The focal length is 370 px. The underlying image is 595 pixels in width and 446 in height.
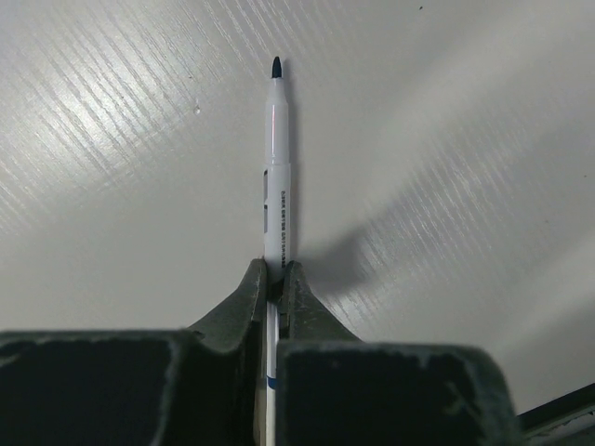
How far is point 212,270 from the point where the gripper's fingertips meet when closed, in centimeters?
3.6

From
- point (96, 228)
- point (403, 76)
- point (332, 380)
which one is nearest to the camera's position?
point (332, 380)

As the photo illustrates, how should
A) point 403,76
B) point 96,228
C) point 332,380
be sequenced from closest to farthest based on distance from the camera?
point 332,380, point 403,76, point 96,228

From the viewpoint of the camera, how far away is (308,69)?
4.94 inches

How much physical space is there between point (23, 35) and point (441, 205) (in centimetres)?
16.2

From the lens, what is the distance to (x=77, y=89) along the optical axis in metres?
0.130

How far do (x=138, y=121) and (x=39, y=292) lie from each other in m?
0.090

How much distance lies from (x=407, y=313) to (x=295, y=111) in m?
0.094

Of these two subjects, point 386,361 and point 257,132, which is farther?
point 257,132

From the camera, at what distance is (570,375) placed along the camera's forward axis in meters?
0.161

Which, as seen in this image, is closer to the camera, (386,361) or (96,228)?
(386,361)

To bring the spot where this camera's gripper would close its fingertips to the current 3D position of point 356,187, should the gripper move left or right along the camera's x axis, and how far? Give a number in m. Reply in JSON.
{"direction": "right", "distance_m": 0.021}

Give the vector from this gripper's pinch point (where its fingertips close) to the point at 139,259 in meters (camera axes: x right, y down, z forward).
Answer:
(-0.066, -0.005, 0.001)

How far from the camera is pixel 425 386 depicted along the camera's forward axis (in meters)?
0.031

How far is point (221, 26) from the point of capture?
0.401 ft

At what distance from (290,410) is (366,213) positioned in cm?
11.5

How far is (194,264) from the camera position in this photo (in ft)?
0.493

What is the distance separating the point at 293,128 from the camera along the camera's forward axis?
0.132 metres

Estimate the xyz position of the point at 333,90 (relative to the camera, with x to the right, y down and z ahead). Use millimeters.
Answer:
(13, -47, 127)

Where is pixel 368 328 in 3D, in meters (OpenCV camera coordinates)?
(0.031, 0.044, 0.156)

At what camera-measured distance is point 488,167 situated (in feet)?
0.437

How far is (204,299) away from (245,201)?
0.156 ft

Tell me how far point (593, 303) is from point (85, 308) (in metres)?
0.216

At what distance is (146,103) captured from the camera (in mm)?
131

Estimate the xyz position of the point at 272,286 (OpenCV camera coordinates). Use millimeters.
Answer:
(-7, 18, 110)

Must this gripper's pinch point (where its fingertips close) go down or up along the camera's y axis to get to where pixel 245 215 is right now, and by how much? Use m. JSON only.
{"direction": "up", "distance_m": 0.023}
